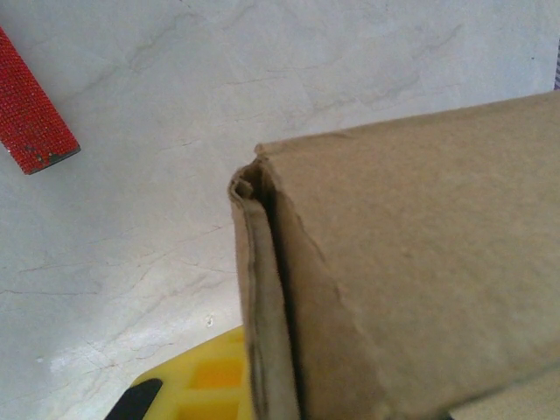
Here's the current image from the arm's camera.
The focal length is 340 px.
Not the pixel distance, the real one: how far is the red textured bar at (x=31, y=105) from the surface at (x=234, y=296)?
A) 9 cm
B) 22 cm
C) 14 cm
=> B
Does the red textured bar at (x=31, y=105) appear closer to the camera than the surface at (x=58, y=342) in this picture?
A) No
B) Yes
=> B
depth check: the surface at (x=47, y=276) vs the surface at (x=489, y=66), which is farther
A) the surface at (x=47, y=276)
B) the surface at (x=489, y=66)
=> B
Measure how far the surface at (x=217, y=173) and the surface at (x=141, y=174) are from each other.
A) 10 cm
B) 6 cm
=> B
which one is more distant the surface at (x=141, y=174) or the surface at (x=234, y=296)
A) the surface at (x=141, y=174)
B) the surface at (x=234, y=296)
=> B
What is the depth value of the surface at (x=246, y=60)?
A) 30 cm
B) 19 cm
=> A
Distance of the surface at (x=217, y=173) from the lens?
A) 14 cm
B) 31 cm
=> B
